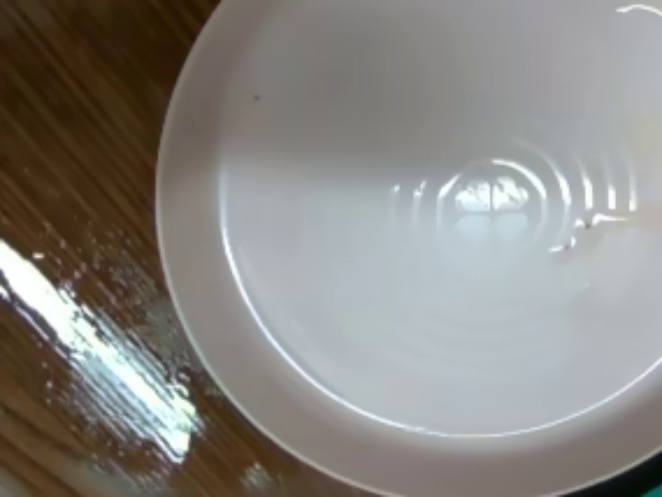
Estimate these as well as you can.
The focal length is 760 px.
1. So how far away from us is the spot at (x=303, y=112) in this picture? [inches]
8.8
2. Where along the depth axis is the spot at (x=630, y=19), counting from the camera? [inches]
8.1
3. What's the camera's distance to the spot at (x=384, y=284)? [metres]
0.239
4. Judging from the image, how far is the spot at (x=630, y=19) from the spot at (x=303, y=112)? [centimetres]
9.7
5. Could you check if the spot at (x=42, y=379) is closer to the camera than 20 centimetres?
No
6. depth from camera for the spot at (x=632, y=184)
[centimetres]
22.2
